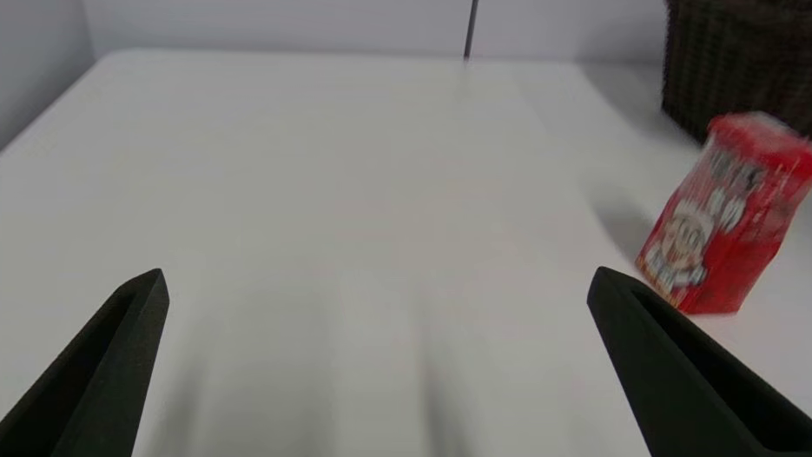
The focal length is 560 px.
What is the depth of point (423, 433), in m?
0.23
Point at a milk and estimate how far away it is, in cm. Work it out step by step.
Position in the image: (731, 218)
Opposite edges: (679, 185), (780, 246)
Span in the image = √((780 − 679)² + (246 − 185)²) = 118 px
Real span ≈ 5.3 cm
Depth = focal length × real span ÷ span in the image = 560 × 5.3 ÷ 118 = 25.2 cm
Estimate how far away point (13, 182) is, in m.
0.38
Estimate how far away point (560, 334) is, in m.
0.27
